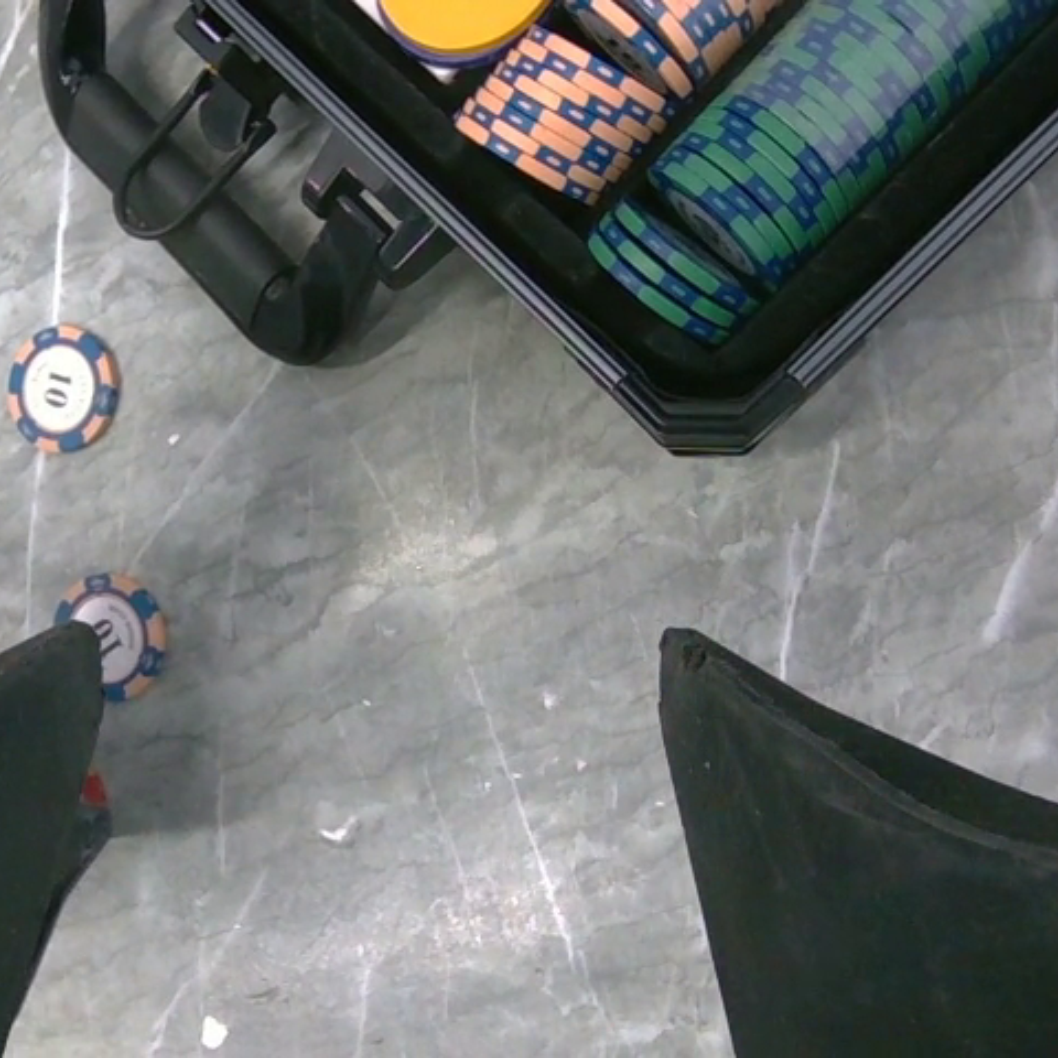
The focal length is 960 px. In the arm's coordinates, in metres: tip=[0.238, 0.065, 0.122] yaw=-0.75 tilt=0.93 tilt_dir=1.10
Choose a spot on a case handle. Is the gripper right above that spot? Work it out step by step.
Case handle: pixel (212, 199)
Going straight down, the gripper lands at: (541, 596)
Gap right in the image ≈ -0.086 m
Gap up in the image ≈ 0.108 m
Image right, in the arm's axes = (cos(yaw), sin(yaw)) = (cos(-0.75), sin(-0.75)) = (0.732, -0.682)
Image up, in the arm's axes = (-sin(yaw), cos(yaw)) = (0.682, 0.732)
Move = gap right × image right + gap up × image up = -0.086 × (0.732, -0.682) + 0.108 × (0.682, 0.732) = (0.011, 0.138) m
Target = tip + move = (0.238, 0.065) + (0.011, 0.138) = (0.249, 0.203) m
Distance to move = √(0.011² + 0.138²) = 0.138 m
Lined up (within 0.02 m)? 0.138 ≥ 0.02, so no
